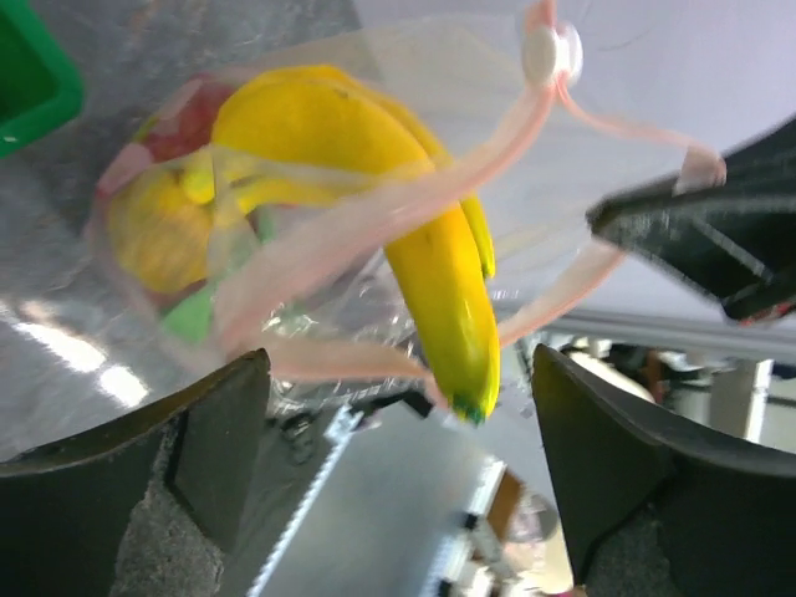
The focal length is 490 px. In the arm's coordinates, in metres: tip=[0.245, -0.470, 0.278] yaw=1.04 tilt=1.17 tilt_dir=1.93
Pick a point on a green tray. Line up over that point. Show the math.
Green tray: at (40, 80)
Going straight down, the gripper lands at: (43, 312)
Offset right in the image ≈ -0.015 m
Offset up in the image ≈ 0.122 m
Image right, in the arm's axes = (cos(yaw), sin(yaw)) = (cos(1.04), sin(1.04)) = (0.506, 0.862)
Image up, in the arm's axes = (-sin(yaw), cos(yaw)) = (-0.862, 0.506)
Move = offset right × image right + offset up × image up = -0.015 × (0.506, 0.862) + 0.122 × (-0.862, 0.506) = (-0.113, 0.049) m
Goal = tip + move = (0.245, -0.470) + (-0.113, 0.049) = (0.132, -0.421) m
Distance to move = √((-0.113)² + 0.049²) = 0.123 m
Lined up before the move (within 0.02 m)? 0.123 ≥ 0.02, so no
